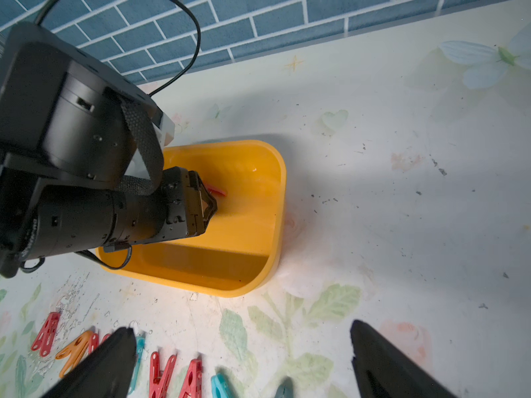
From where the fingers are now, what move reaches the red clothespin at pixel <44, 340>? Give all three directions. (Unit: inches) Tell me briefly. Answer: 11.7 inches to the left, 9.3 inches down and 6.1 inches forward from the fingertips.
